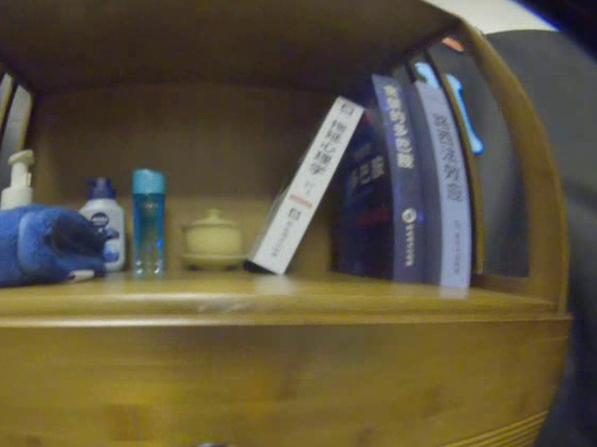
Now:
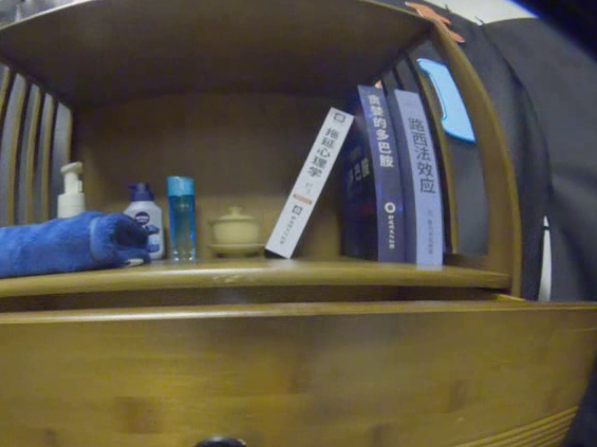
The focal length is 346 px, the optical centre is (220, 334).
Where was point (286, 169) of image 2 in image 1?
[275, 169]
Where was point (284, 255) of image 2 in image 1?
[275, 269]
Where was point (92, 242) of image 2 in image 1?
[20, 246]
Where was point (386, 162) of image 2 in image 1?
[404, 162]
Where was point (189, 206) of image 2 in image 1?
[158, 207]
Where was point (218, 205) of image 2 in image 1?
[192, 207]
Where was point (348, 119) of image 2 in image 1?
[357, 112]
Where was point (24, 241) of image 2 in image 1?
out of view
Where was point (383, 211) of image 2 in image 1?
[400, 220]
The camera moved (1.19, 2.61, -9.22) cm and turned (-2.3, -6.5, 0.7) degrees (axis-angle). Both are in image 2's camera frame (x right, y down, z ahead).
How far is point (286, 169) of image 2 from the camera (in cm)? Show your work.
In image 1: (275, 169)
Lens distortion: too large to triangulate
Estimated depth ≈ 54.9 cm
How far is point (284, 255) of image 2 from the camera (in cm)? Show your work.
In image 1: (275, 269)
Lens distortion: too large to triangulate
Estimated depth ≈ 40.9 cm
